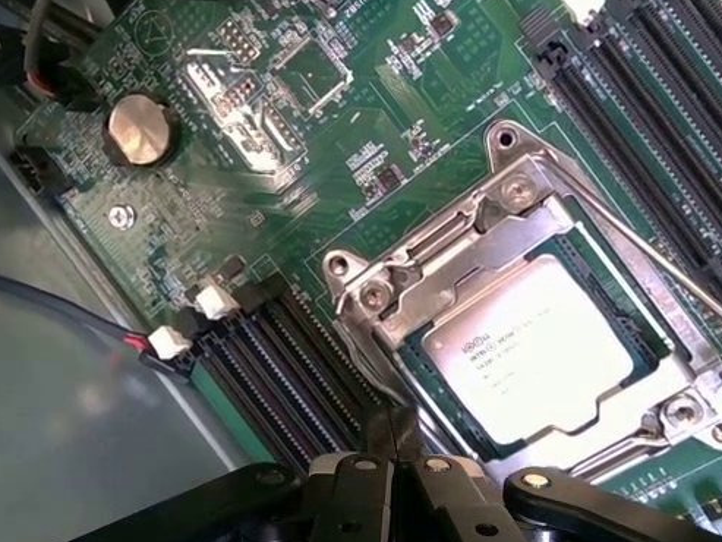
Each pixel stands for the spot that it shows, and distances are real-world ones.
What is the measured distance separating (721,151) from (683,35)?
2.8 cm

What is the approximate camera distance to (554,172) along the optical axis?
145 millimetres

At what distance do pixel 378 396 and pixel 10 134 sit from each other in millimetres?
143

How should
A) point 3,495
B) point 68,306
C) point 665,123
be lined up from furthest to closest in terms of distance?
point 68,306 > point 665,123 > point 3,495

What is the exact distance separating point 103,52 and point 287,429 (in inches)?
4.98

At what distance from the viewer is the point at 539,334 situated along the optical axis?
0.15 meters

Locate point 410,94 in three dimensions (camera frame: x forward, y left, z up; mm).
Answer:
(152, -13, 47)

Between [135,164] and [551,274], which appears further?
[135,164]

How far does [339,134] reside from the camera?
6.24 inches

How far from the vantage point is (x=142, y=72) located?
16.7 cm

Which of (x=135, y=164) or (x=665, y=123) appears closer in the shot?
(x=665, y=123)

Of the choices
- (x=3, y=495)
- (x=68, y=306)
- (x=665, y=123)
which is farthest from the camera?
(x=68, y=306)

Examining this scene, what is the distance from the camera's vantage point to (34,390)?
0.14m

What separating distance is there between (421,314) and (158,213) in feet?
0.28

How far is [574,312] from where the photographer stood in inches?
5.79

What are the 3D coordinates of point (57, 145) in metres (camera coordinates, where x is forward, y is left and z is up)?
(0.178, 0.095, 0.039)

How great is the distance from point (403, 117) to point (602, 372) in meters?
0.08

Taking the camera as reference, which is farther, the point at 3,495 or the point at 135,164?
the point at 135,164

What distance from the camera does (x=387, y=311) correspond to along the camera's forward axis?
0.16 m

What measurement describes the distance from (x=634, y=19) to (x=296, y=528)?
0.428 ft

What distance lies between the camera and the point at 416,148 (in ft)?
0.51

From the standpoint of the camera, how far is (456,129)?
152 millimetres

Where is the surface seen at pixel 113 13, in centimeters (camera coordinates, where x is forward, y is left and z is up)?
(18.0, 7.9, 8.2)
